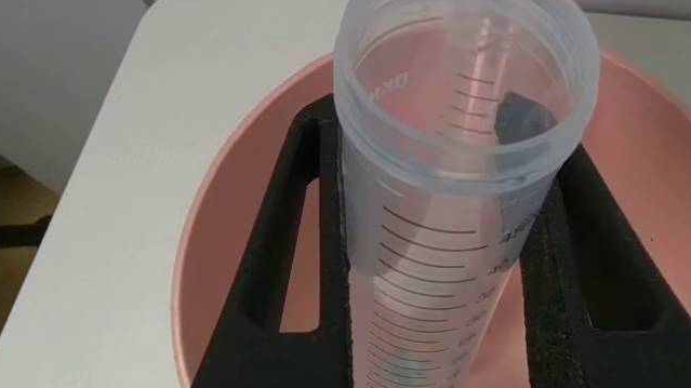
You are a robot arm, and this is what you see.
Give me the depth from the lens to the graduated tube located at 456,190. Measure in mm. 91mm
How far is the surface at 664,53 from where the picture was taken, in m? 0.269m
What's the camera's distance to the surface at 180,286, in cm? 18.6cm
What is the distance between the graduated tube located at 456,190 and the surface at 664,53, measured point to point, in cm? 21.7cm
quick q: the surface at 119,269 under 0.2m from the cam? no
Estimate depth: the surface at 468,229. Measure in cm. 9.9cm
